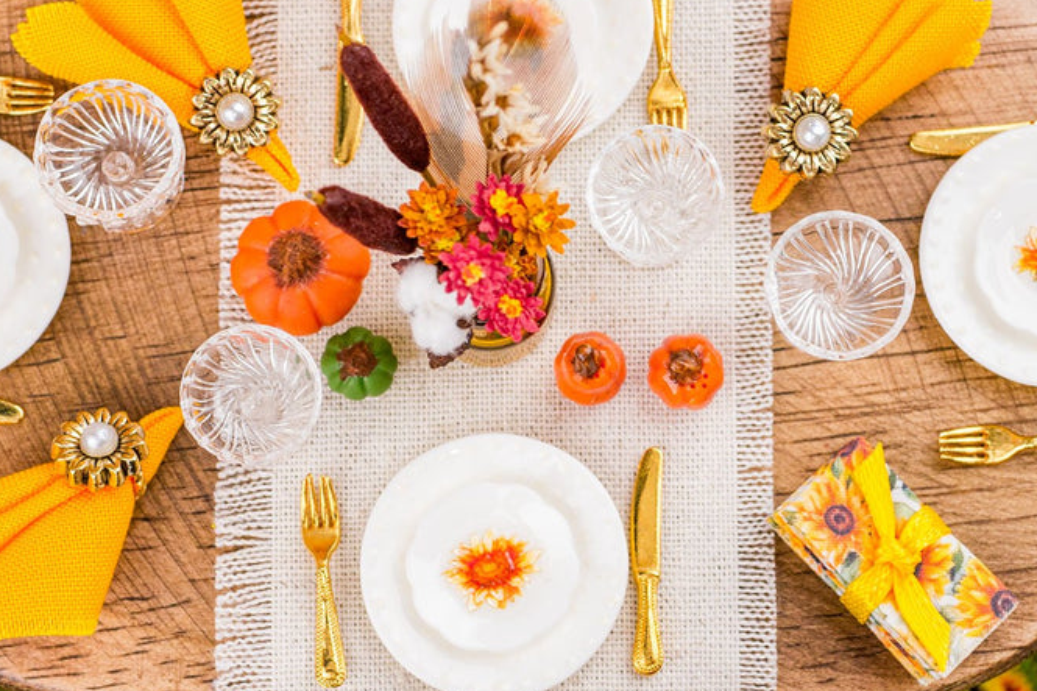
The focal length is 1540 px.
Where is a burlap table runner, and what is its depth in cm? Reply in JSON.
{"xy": [516, 392], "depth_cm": 14.9}
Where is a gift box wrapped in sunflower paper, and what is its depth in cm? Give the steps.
Pixel: (892, 562)
Edges: (811, 478), (973, 648)
Size in pixels = √((973 − 811)² + (648 − 478)²) = 235 px
Physical size ≈ 2.2 cm
Distance = focal length × physical size / size in pixels = 1540 × 2.2 / 235 = 14.4 cm
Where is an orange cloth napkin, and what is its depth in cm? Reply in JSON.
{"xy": [33, 542], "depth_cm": 14.5}
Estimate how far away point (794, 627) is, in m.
0.147
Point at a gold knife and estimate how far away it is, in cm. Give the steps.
Pixel: (647, 559)
Edges: (646, 674), (649, 448)
Size in pixels = √((649 − 646)² + (674 − 448)²) = 226 px
Physical size ≈ 2.1 cm
Distance = focal length × physical size / size in pixels = 1540 × 2.1 / 226 = 14.3 cm
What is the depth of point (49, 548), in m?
0.144
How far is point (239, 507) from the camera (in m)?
0.148
